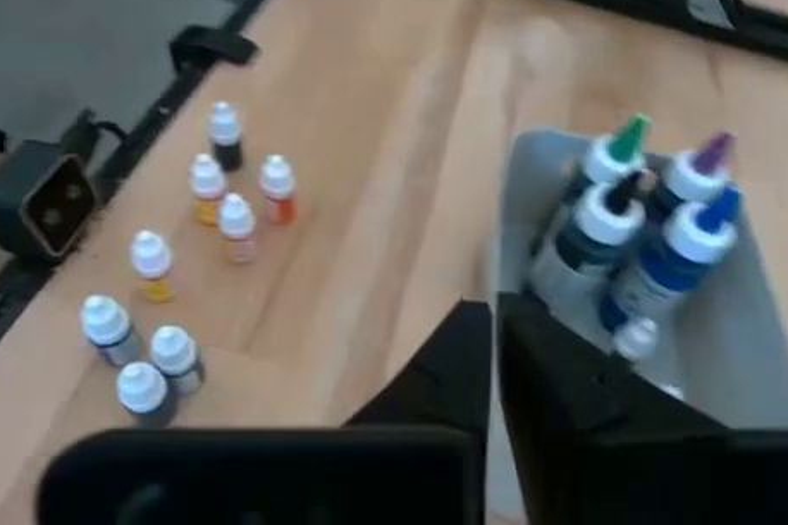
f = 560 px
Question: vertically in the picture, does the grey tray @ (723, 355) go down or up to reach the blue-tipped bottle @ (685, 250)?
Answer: up

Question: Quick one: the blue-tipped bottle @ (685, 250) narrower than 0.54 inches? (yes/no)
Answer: No

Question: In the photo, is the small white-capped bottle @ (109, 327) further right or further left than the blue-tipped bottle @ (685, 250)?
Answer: left

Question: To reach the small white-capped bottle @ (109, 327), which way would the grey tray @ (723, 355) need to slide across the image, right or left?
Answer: left

